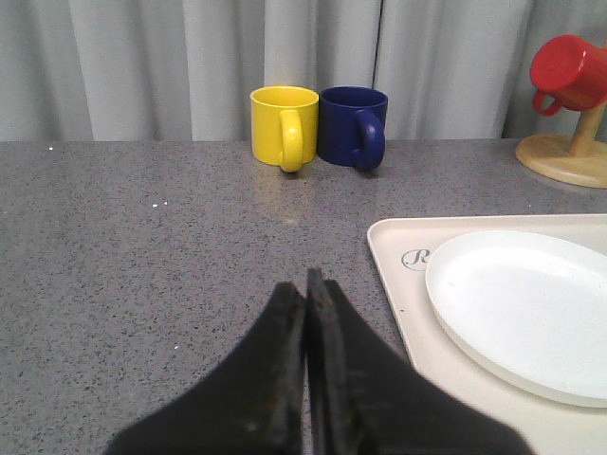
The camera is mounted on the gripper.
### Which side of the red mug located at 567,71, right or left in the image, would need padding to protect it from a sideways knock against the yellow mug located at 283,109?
left

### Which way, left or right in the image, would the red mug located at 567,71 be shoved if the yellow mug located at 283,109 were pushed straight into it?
right

